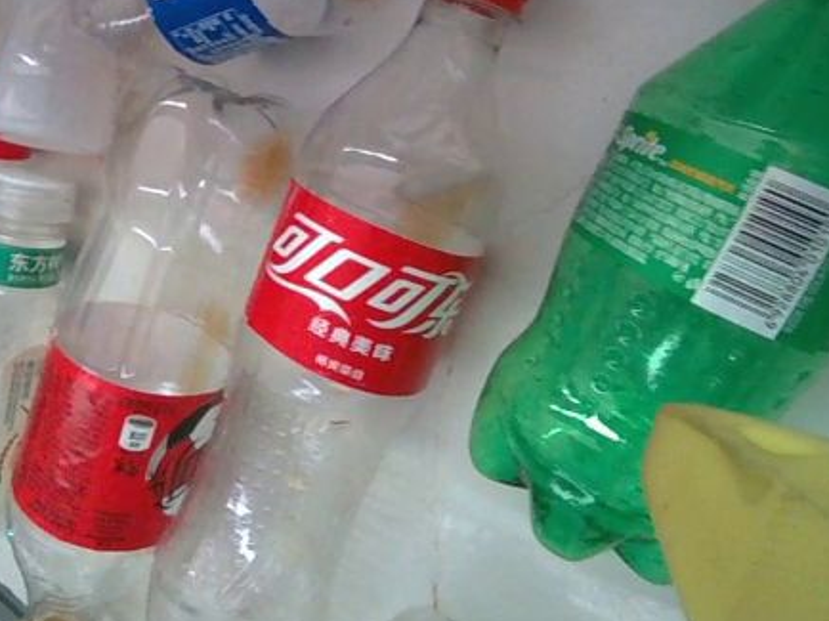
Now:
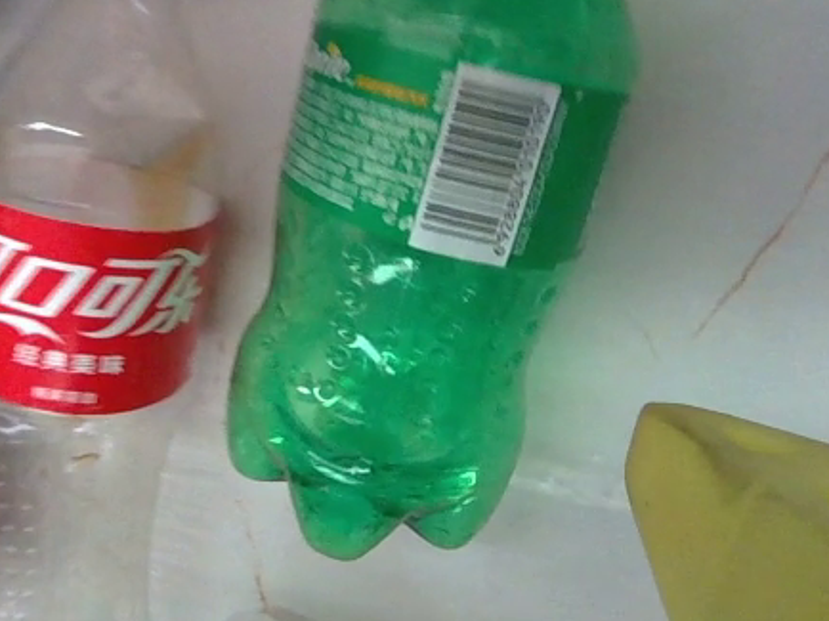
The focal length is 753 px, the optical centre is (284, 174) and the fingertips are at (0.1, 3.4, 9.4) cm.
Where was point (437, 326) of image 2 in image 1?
[700, 376]
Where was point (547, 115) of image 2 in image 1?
out of view
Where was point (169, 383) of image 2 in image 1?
[418, 382]
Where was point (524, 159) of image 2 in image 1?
[810, 253]
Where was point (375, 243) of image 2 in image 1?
[660, 294]
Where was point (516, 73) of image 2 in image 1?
[819, 183]
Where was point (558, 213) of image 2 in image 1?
out of view
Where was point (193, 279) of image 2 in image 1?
[457, 301]
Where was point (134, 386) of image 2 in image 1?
[394, 376]
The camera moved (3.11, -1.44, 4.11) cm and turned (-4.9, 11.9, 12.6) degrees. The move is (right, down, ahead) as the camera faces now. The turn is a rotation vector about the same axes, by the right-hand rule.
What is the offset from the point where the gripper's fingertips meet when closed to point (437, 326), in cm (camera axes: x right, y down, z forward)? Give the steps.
Same point in image 1: (700, 376)
Lens distortion: small
With the camera's turn undone = (700, 376) rotated by (4.9, -11.9, -12.6) degrees = (534, 225)
Shift in y = 225 − 326 = -101 px
Pixels from centre = 225 − 174 = 51 px
Depth = (focal length × move down − pixels from centre × move ahead) ÷ shift = (753 × (-1.44) − 51 × 4.11) ÷ (-101) = (-1084.32 − 209.61) ÷ (-101) = -1293.93 ÷ (-101) = 12.8 cm
Right of the camera = (x − centre x) × depth ÷ focal length = (437 − 284) × 12.8 ÷ 753 = 2.6 cm
Down from the camera = (y − centre y) × depth ÷ focal length = (326 − 174) × 12.8 ÷ 753 = 2.6 cm
From the fingertips = (right, down, depth) − fingertips = (2.6, 2.6, 12.8) − (0.1, 3.4, 9.4) = (2.5, -0.8, 3.4) cm
Between the fingers? no
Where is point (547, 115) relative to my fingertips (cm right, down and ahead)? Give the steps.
Same point in image 1: out of view, so can't triangulate
Depth by eye ≈ 11.9 cm
Right of the camera = (x − centre x) × depth ÷ focal length = (547 − 284) × 11.9 ÷ 753 = 4.2 cm
Down from the camera = (y − centre y) × depth ÷ focal length = (115 − 174) × 11.9 ÷ 753 = -0.9 cm
From the fingertips = (right, down, depth) − fingertips = (4.2, -0.9, 11.9) − (0.1, 3.4, 9.4) = (4.1, -4.3, 2.5) cm
Between the fingers? no
